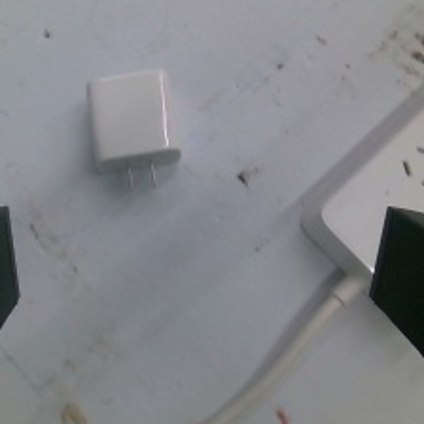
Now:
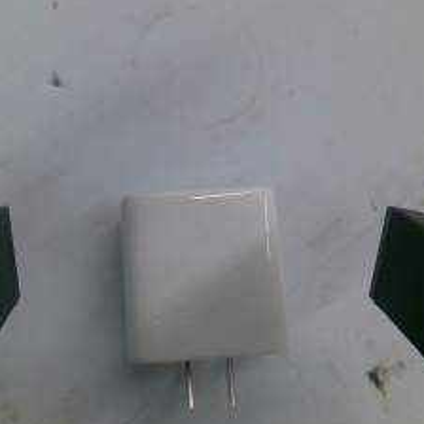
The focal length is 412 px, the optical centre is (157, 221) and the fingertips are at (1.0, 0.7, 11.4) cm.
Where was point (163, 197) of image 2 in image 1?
[109, 80]
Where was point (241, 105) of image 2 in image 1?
[155, 36]
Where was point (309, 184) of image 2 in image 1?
[198, 76]
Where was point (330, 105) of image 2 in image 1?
[209, 30]
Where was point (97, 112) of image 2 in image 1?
[72, 49]
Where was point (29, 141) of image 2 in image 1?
[34, 69]
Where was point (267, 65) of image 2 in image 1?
[170, 11]
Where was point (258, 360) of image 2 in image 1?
[173, 175]
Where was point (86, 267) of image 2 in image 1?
[72, 134]
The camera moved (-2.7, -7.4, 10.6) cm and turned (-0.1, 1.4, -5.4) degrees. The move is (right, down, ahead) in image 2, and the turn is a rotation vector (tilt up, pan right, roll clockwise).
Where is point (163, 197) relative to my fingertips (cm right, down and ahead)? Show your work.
In image 1: (109, 80)
Lens distortion: small
Without the rotation = (109, 80) rotated by (0.1, -1.4, 5.4) degrees = (112, 74)
Disparity in y = 74 - 197 = -123 px
Pixels from centre = 74 - 221 = -147 px
Depth = (focal length × move down - pixels from centre × move ahead) / disparity = (412 × (-7.4) - (-147) × 10.6) / (-123) = (-3048.8 - (-1558.2)) / (-123) = -1490.6 / (-123) = 12.1 cm
Right of the camera = (x - centre x) × depth / focal length = (163 - 157) × 12.1 / 412 = 0.2 cm
Down from the camera = (y - centre y) × depth / focal length = (197 - 221) × 12.1 / 412 = -0.7 cm
Offset = (right, down, depth) - fingertips = (0.2, -0.7, 12.1) - (1.0, 0.7, 11.4) = (-0.8, -1.4, 0.7) cm
Is that point where the fingertips would close? maybe
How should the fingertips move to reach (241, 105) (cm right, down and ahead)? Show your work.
In image 1: (155, 36)
Lens distortion: small
Without the rotation = (155, 36) rotated by (0.1, -1.4, 5.4) degrees = (162, 35)
Disparity in x = 162 - 241 = -79 px
Pixels from centre = 162 - 157 = 5 px
Depth = (focal length × move right - pixels from centre × move ahead) / disparity = (412 × (-2.7) - 5 × 10.6) / (-79) = (-1112.4 - 53) / (-79) = -1165.4 / (-79) = 14.8 cm
Right of the camera = (x - centre x) × depth / focal length = (241 - 157) × 14.8 / 412 = 3.0 cm
Down from the camera = (y - centre y) × depth / focal length = (105 - 221) × 14.8 / 412 = -4.2 cm
Offset = (right, down, depth) - fingertips = (3.0, -4.2, 14.8) - (1.0, 0.7, 11.4) = (2.0, -4.9, 3.4) cm
Is that point where the fingertips would close? no
